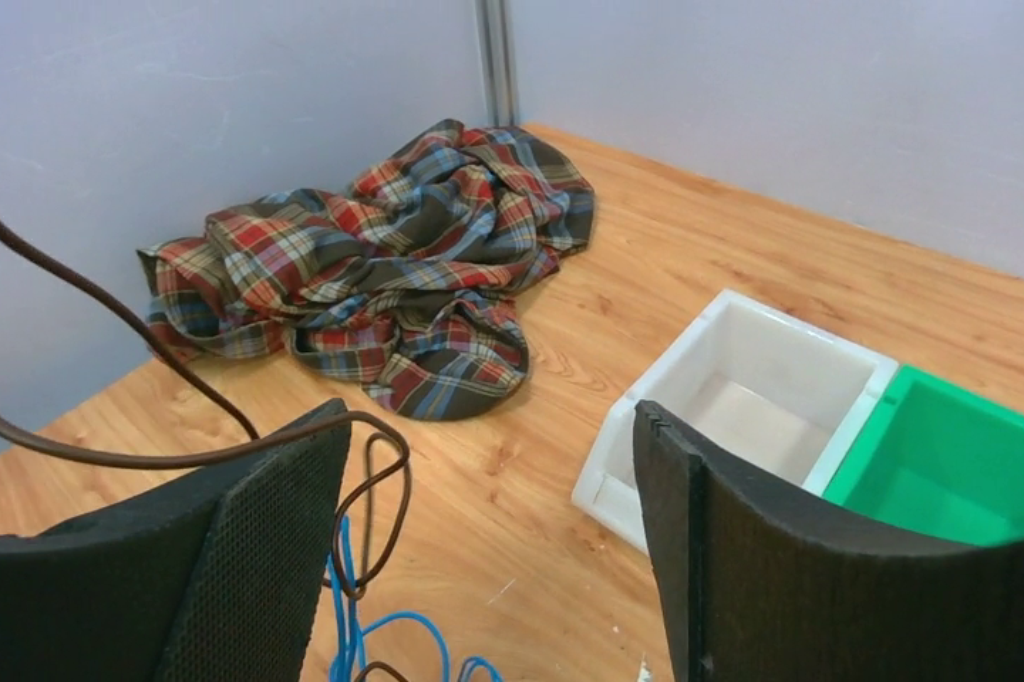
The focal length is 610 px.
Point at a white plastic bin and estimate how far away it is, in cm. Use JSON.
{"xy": [771, 384], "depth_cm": 44.7}
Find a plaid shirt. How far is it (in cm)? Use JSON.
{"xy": [364, 277], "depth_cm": 48.9}
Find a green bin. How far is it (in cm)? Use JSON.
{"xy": [959, 469], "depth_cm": 37.9}
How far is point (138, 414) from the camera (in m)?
0.501
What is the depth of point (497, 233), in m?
0.551
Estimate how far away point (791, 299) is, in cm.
53.6
